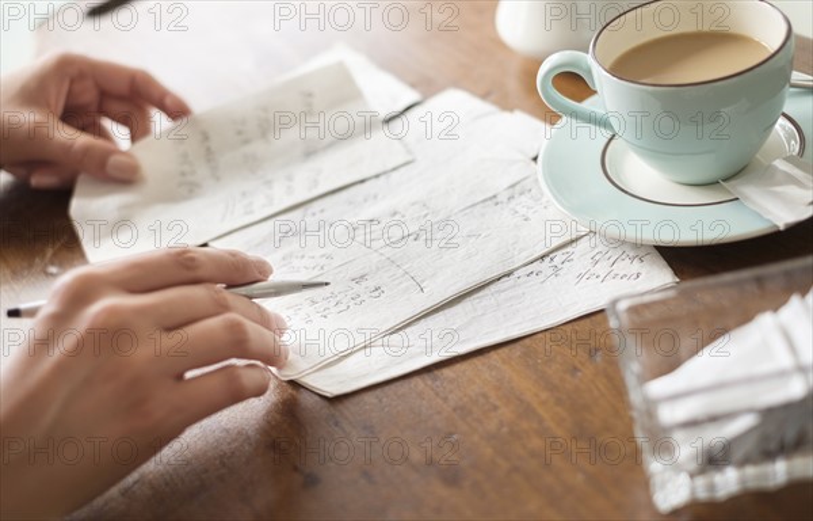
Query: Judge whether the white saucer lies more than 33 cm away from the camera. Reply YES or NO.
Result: YES
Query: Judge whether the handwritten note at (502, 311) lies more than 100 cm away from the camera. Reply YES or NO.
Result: NO
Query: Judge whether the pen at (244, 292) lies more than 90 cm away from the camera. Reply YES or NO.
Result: NO
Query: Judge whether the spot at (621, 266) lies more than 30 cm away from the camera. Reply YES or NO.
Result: YES
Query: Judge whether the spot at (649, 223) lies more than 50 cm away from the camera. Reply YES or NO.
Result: YES
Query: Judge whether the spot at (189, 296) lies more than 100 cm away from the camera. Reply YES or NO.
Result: NO
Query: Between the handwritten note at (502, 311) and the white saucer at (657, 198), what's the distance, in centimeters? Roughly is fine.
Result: 9 cm
